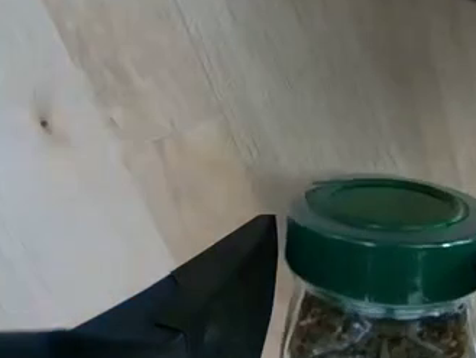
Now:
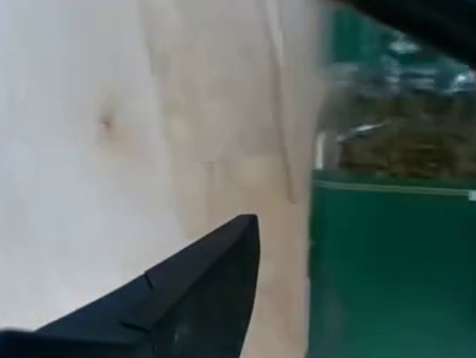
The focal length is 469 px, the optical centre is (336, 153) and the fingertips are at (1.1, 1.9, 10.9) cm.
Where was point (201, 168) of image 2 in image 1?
[151, 147]
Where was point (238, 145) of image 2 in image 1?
[180, 118]
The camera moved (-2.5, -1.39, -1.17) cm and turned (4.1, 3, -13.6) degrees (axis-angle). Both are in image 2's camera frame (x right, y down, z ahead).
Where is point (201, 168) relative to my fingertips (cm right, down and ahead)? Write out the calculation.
Same point in image 1: (151, 147)
Lens distortion: small
Without the rotation = (151, 147) rotated by (-4.1, -3, 13.6) degrees = (125, 133)
Disparity in x = 125 − 201 = -76 px
Pixels from centre = 125 − 336 = -211 px
Depth = (focal length × move right − pixels from centre × move ahead) ÷ disparity = (469 × (-2.5) − (-211) × (-1.17)) ÷ (-76) = (-1172.5 − 246.87) ÷ (-76) = -1419.37 ÷ (-76) = 18.7 cm
Right of the camera = (x − centre x) × depth ÷ focal length = (201 − 336) × 18.7 ÷ 469 = -5.4 cm
Down from the camera = (y − centre y) × depth ÷ focal length = (168 − 153) × 18.7 ÷ 469 = 0.6 cm
Offset = (right, down, depth) − fingertips = (-5.4, 0.6, 18.7) − (1.1, 1.9, 10.9) = (-6.5, -1.3, 7.8) cm
If I closed now, would that point be between the fingertips? no
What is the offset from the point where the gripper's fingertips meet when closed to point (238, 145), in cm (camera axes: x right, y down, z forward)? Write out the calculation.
Same point in image 1: (180, 118)
Lens distortion: small
Without the rotation = (180, 118) rotated by (-4.1, -3, 13.6) degrees = (162, 112)
Disparity in x = 162 − 238 = -76 px
Pixels from centre = 162 − 336 = -174 px
Depth = (focal length × move right − pixels from centre × move ahead) ÷ disparity = (469 × (-2.5) − (-174) × (-1.17)) ÷ (-76) = (-1172.5 − 203.58) ÷ (-76) = -1376.08 ÷ (-76) = 18.1 cm
Right of the camera = (x − centre x) × depth ÷ focal length = (238 − 336) × 18.1 ÷ 469 = -3.8 cm
Down from the camera = (y − centre y) × depth ÷ focal length = (145 − 153) × 18.1 ÷ 469 = -0.3 cm
Offset = (right, down, depth) − fingertips = (-3.8, -0.3, 18.1) − (1.1, 1.9, 10.9) = (-4.9, -2.2, 7.2) cm
If I closed now, would that point be between the fingertips? no
